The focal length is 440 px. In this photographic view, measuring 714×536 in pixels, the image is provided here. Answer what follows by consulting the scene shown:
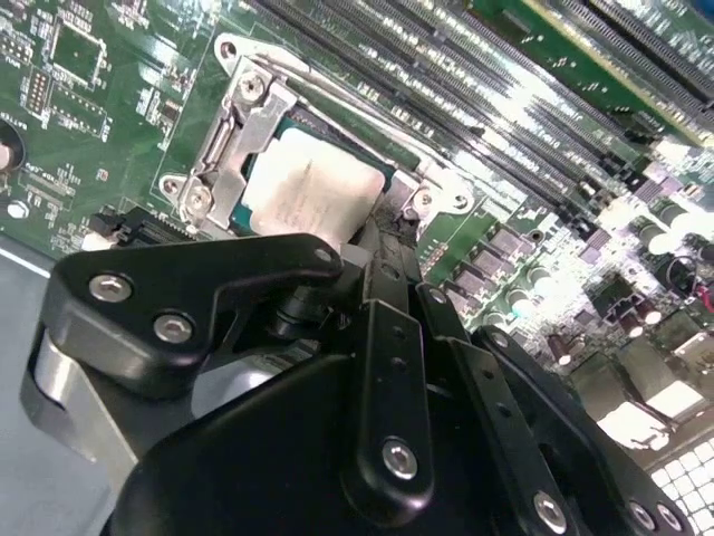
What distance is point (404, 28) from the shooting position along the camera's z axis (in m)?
0.134

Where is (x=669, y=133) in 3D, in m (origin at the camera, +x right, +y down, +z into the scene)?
(0.086, -0.036, 0.120)

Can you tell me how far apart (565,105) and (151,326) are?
13.7cm

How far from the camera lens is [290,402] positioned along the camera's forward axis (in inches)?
2.80

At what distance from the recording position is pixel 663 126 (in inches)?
4.64

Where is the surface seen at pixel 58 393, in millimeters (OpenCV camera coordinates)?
(-48, 21, 71)

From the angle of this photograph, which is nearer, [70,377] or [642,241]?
[70,377]

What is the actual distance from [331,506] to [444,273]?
12.8 cm

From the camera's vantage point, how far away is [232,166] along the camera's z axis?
0.156 m

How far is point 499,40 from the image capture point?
13.3 cm

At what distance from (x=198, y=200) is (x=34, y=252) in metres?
0.087

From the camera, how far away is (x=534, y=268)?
17.2 centimetres

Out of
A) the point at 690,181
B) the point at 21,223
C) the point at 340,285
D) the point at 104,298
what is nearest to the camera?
the point at 104,298

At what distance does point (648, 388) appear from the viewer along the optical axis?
165mm

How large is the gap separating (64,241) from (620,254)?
22.6cm

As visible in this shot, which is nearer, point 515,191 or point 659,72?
point 659,72

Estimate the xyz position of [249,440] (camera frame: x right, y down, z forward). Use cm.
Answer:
(-1.5, 2.4, 6.2)

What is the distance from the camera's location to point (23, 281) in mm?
180

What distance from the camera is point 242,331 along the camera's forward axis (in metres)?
0.102

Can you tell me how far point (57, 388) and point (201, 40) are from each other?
0.389 feet

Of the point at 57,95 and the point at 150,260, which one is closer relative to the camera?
the point at 150,260

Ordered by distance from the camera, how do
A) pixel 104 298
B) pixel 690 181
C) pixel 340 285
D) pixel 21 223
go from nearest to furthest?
1. pixel 104 298
2. pixel 340 285
3. pixel 690 181
4. pixel 21 223

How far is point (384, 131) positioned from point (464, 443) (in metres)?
0.106
